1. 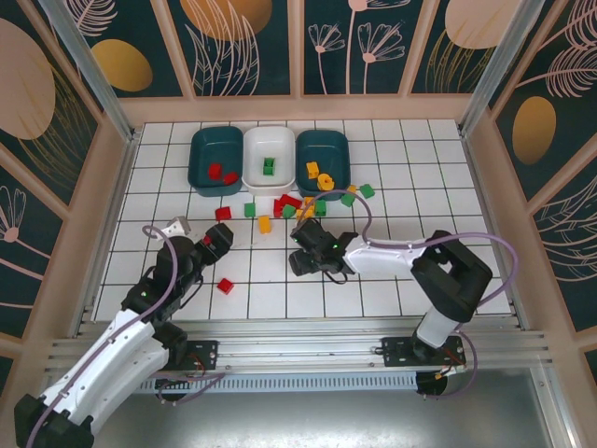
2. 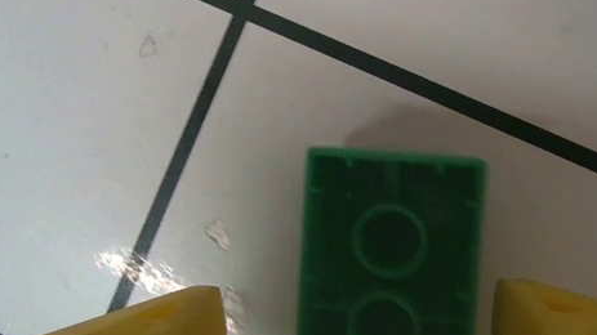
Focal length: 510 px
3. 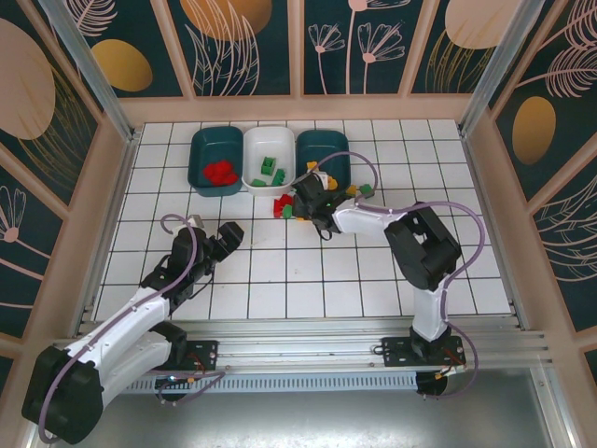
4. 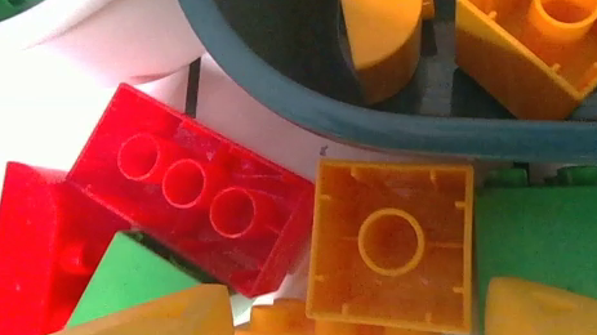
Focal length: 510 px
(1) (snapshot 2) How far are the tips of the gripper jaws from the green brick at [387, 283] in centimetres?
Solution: 0.8 centimetres
